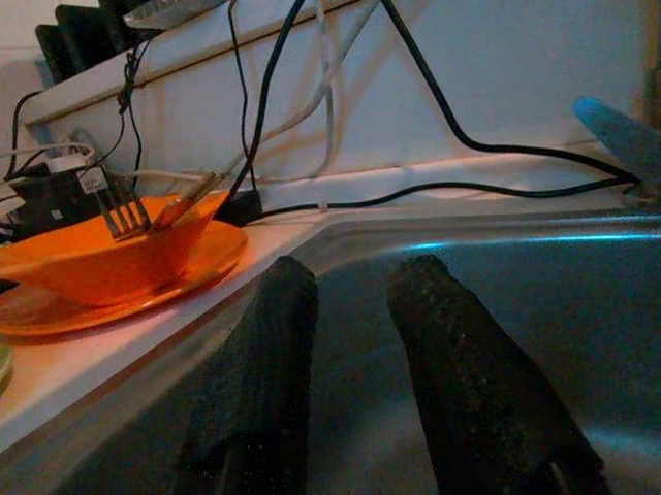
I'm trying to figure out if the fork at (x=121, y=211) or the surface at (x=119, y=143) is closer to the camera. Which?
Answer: That would be the fork at (x=121, y=211).
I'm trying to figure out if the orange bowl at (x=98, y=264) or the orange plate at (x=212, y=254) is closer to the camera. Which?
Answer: That would be the orange bowl.
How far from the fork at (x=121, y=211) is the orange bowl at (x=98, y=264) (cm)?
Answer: Close to 4.8 cm.
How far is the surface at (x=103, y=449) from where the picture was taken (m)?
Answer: Roughly 0.196 m.
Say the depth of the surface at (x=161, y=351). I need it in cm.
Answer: 25.7 cm.
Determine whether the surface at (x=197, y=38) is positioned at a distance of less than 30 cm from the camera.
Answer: no
